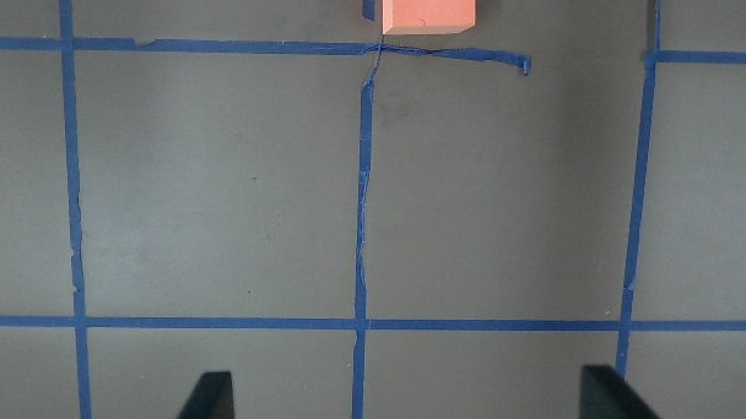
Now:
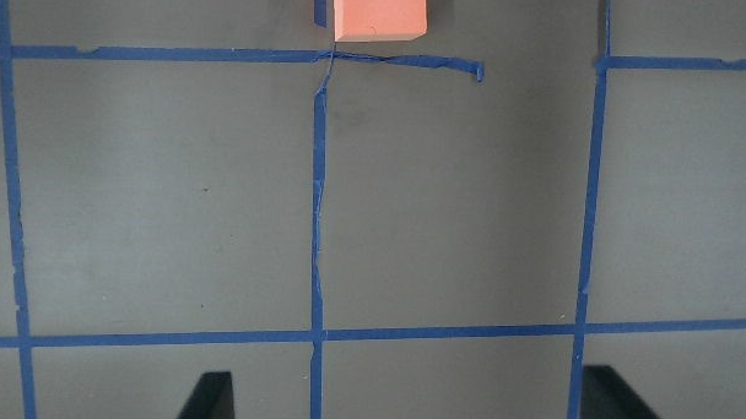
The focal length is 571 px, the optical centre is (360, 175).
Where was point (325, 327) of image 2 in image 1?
[369, 316]
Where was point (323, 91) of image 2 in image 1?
[370, 83]
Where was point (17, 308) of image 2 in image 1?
[74, 289]
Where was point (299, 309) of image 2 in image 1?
[344, 298]
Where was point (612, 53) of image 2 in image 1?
[662, 47]
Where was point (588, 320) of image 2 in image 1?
[633, 317]
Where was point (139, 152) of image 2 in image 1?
[192, 141]
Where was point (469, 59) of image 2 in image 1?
[516, 52]
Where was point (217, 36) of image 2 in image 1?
[269, 29]
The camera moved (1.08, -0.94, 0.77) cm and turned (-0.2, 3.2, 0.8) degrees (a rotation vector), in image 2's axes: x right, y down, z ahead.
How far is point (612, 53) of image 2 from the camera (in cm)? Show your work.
Same point in image 1: (662, 47)
Lens distortion: small
Without the rotation = (662, 47) rotated by (0.2, -3.2, -0.8) degrees = (621, 45)
Shift in x = 621 − 612 = 9 px, too small to triangulate
Estimated depth ≈ 47.9 cm
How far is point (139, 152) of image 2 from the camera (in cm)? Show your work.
Same point in image 1: (192, 141)
Lens distortion: small
Without the rotation = (192, 141) rotated by (0.2, -3.2, -0.8) degrees = (156, 141)
Shift in x = 156 − 139 = 17 px
Pixels from centre = 156 − 360 = -204 px
Depth = (focal length × move right − pixels from centre × move ahead) / shift = (571 × 1.08 − (-204) × 0.77) / 17 = (616.68 − (-157.08)) / 17 = 773.76 / 17 = 45.5 cm
